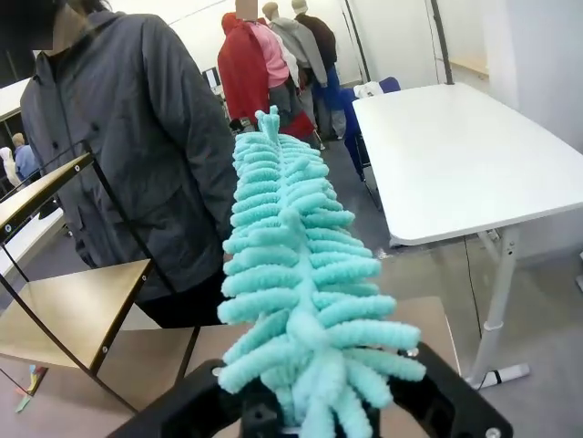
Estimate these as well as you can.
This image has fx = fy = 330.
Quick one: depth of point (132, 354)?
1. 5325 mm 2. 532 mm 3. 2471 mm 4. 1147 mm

2

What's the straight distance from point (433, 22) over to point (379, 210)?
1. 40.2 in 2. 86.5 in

2

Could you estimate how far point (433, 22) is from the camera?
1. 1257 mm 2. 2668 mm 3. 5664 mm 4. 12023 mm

2

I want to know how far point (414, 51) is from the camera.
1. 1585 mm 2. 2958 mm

2

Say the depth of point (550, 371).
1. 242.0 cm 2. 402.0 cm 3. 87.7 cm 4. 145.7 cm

3

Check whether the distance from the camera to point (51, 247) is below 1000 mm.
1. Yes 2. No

2

